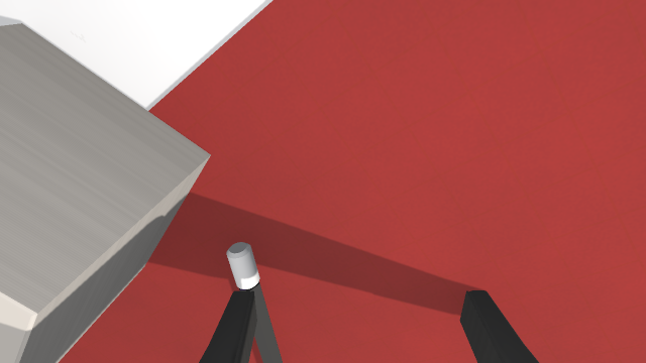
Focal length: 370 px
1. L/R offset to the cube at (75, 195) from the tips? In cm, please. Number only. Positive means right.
-5.5
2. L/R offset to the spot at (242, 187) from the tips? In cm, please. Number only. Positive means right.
-3.2
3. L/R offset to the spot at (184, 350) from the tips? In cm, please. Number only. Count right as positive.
-6.4
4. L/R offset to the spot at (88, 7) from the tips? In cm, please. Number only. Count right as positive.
-6.5
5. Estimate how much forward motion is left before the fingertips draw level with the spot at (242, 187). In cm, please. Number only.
1.2
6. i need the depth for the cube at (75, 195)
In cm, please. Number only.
6.6
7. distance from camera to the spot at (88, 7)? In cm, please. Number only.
8.6
